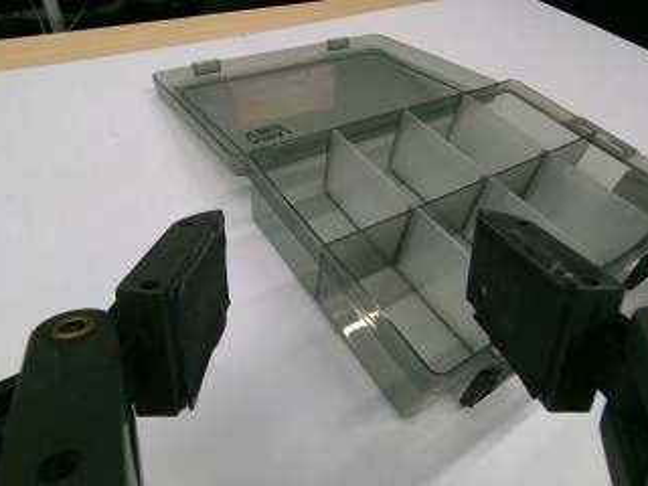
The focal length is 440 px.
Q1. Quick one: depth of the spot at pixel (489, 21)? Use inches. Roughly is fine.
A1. Approx. 19 in.

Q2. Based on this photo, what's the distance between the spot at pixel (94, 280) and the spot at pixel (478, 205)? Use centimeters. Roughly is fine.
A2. Approx. 19 cm.

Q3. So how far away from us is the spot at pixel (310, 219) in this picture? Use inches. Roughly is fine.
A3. Approx. 9 in.

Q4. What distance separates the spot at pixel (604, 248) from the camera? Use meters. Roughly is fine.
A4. Approx. 0.22 m.

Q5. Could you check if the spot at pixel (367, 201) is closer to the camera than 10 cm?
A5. No.

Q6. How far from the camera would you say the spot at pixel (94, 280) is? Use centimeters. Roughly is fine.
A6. Approx. 19 cm.

